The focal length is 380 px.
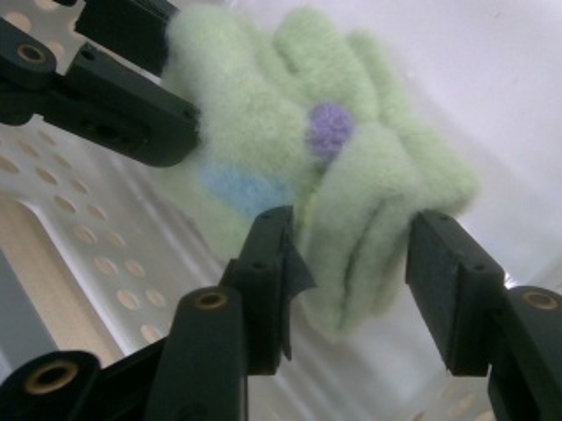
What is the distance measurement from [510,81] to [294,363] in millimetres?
148

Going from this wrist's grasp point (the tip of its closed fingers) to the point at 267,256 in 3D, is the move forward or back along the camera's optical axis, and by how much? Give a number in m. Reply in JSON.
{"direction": "back", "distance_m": 0.037}

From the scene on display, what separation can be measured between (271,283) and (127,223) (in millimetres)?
126

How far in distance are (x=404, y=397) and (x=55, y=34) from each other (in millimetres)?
197

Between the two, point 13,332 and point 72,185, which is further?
point 72,185

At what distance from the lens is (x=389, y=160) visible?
0.09 meters

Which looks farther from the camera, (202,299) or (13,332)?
(13,332)

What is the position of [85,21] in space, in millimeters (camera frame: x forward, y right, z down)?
(109, -53, -52)

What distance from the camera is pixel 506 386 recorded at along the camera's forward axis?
0.193ft

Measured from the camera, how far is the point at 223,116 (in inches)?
3.78

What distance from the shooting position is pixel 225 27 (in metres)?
0.10

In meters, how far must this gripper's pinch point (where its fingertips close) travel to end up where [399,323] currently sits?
0.06

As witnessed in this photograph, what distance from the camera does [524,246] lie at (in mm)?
139

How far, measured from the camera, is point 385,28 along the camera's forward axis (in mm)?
173

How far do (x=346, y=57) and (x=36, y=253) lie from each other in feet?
0.56

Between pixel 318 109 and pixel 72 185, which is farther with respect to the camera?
pixel 72 185

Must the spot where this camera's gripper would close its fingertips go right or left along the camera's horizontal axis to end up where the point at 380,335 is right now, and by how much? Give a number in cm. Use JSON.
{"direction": "right", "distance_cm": 2.0}

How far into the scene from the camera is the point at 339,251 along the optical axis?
91 millimetres

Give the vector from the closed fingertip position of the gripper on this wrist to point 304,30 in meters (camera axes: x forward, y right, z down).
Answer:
(0.006, -0.012, -0.062)

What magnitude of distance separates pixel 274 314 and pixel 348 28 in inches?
6.05

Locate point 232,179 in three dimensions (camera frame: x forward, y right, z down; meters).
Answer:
(0.099, -0.012, -0.008)

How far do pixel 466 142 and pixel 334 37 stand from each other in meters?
0.07

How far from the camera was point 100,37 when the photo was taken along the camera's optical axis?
4.54 inches

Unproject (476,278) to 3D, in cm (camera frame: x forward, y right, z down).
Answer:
(6.6, 3.6, 1.2)

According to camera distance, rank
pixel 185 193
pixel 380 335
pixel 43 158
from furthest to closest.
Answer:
pixel 43 158
pixel 380 335
pixel 185 193

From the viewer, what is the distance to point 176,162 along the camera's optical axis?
0.349 ft

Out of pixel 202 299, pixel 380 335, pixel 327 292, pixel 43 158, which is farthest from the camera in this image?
pixel 43 158
